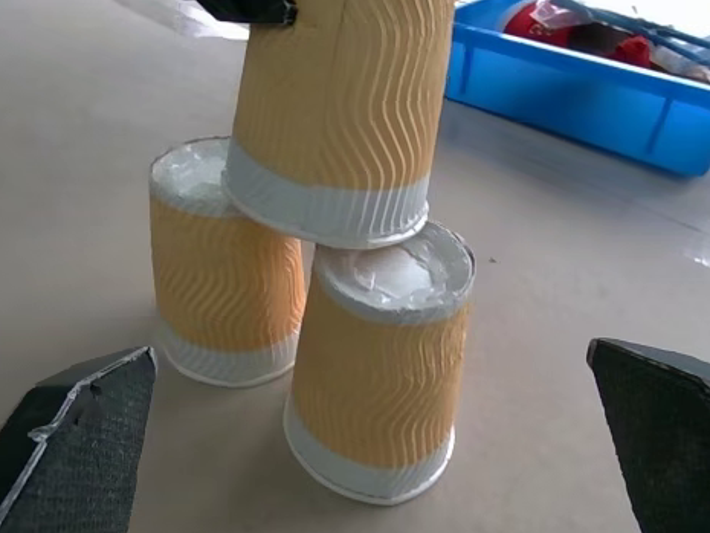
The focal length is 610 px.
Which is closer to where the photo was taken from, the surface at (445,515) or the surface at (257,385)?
The surface at (445,515).
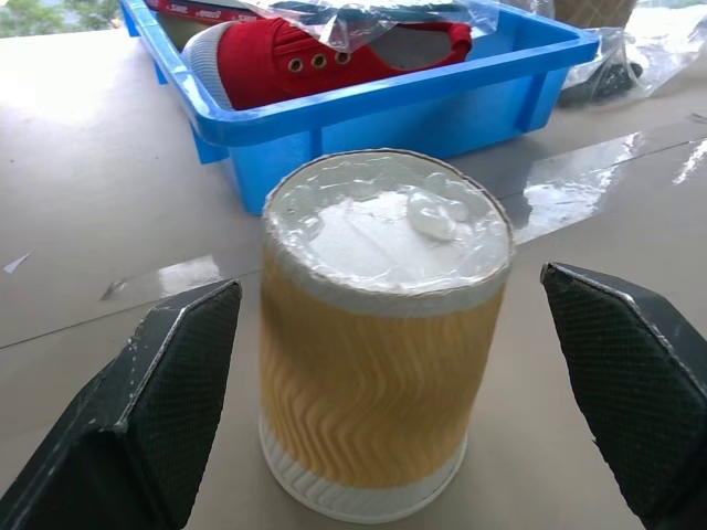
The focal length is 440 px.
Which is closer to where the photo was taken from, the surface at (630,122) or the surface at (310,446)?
The surface at (310,446).
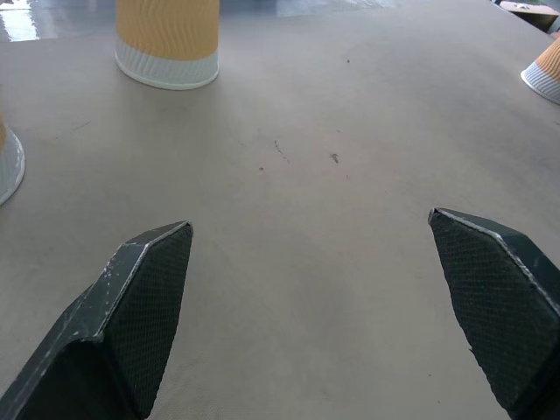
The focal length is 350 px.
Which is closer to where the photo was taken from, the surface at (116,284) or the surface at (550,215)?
The surface at (116,284).
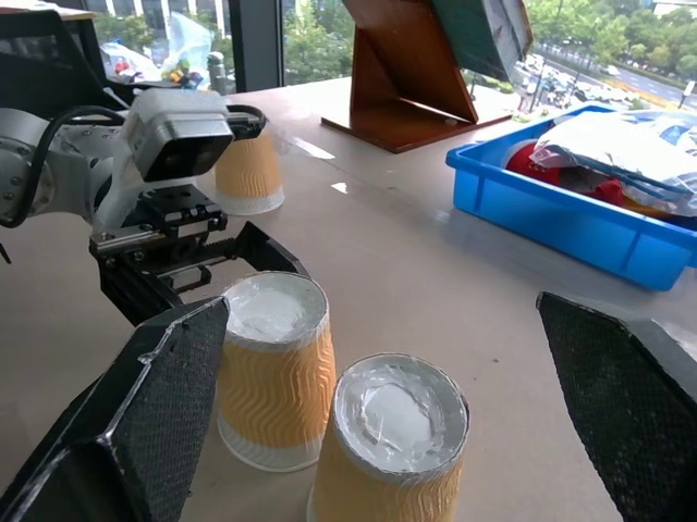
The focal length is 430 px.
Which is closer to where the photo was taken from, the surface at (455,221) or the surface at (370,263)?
The surface at (370,263).
